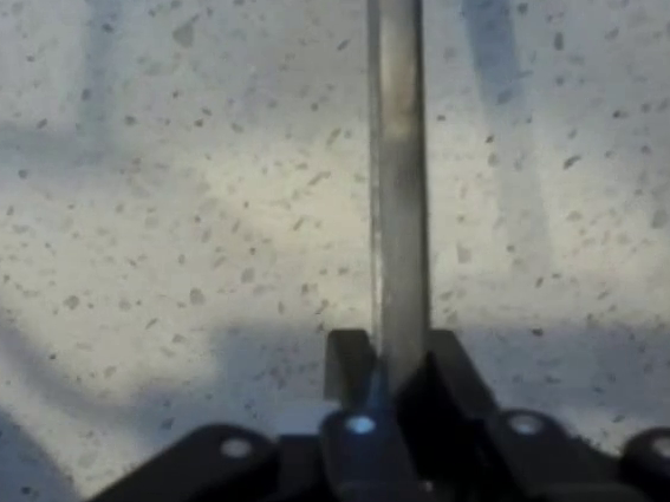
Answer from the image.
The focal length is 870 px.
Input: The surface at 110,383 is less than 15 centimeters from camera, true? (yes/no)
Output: No
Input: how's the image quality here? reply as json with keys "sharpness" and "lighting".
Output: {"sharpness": "somewhat blurry", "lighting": "uneven, with soft shadows and brighter patches"}
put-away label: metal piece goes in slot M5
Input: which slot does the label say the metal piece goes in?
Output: slot M5
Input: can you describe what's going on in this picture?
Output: a black gripper at the bottom of the view is lined up with a long, narrow metal bar or handle that runs up to the top edge. behind it is a pale speckled surface with soft shadows across it.
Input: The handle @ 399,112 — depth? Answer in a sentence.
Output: I'd say 16.0 centimeters.
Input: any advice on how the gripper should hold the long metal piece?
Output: close the jaws evenly on its two long sides and keep a steady grip so it doesn't twist or slip.
